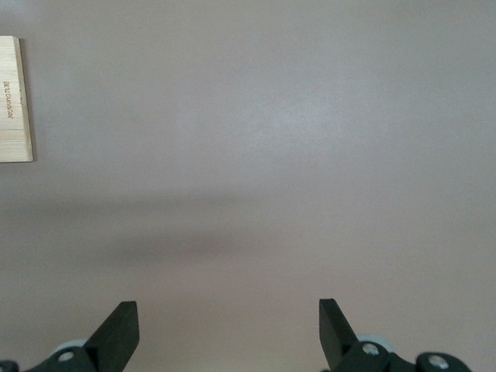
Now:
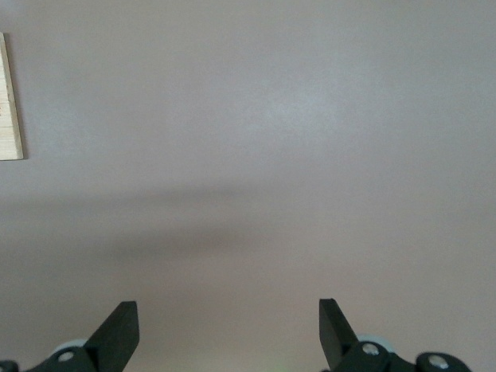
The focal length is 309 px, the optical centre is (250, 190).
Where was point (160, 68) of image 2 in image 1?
[170, 75]
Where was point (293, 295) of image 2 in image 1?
[295, 301]
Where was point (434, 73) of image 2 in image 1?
[437, 86]
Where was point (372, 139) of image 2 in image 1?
[377, 149]
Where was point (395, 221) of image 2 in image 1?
[397, 230]
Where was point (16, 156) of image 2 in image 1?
[26, 158]
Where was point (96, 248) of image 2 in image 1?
[102, 251]
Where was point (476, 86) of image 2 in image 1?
[478, 100]
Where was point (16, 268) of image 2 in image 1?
[21, 269]
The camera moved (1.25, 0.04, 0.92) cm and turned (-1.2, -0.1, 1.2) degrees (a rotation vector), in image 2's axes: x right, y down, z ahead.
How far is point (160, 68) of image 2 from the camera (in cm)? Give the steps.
Match in image 1: (170, 75)
Lens distortion: small
Without the rotation = (170, 75) rotated by (1.2, 0.1, -1.2) degrees = (167, 69)
Shift in x = 167 - 160 = 7 px, too small to triangulate
Depth by eye: about 59.1 cm
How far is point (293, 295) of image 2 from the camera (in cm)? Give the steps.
Match in image 1: (295, 301)
Lens distortion: small
Without the rotation = (295, 301) rotated by (1.2, 0.1, -1.2) degrees = (297, 293)
Shift in x = 297 - 293 = 4 px, too small to triangulate
Depth by eye: about 66.4 cm
